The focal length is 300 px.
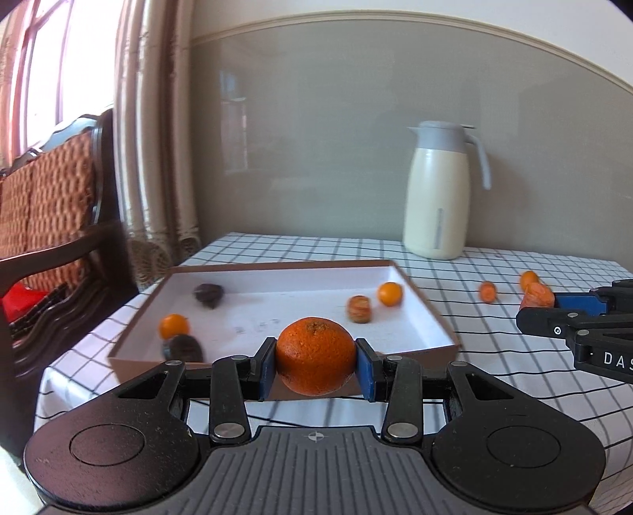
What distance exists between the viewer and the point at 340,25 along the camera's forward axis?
1.700 feet

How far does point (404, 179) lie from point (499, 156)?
251mm

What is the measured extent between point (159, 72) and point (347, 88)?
463 mm

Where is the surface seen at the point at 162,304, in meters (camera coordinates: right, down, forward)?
(-0.206, 0.042, 0.356)

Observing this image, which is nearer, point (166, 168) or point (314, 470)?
point (314, 470)

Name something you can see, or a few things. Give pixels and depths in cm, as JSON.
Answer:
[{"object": "round dimpled orange mandarin", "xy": [315, 355], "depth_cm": 12.6}, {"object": "shallow brown-rimmed white cardboard tray", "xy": [431, 317], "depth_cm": 30.6}]

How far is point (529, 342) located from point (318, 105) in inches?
24.82

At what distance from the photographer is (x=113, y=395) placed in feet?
0.21

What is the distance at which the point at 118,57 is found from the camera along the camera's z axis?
0.49 m

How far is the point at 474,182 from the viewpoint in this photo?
0.60 meters

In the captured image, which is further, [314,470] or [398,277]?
[398,277]

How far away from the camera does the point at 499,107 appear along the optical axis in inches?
20.43

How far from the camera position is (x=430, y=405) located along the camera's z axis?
23.7 cm

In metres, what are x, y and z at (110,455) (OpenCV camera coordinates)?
(-0.044, 0.039, 0.043)

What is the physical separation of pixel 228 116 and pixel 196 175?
183mm

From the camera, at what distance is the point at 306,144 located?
2.138ft

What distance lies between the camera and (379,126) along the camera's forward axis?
60.4 cm

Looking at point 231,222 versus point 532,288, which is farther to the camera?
point 231,222
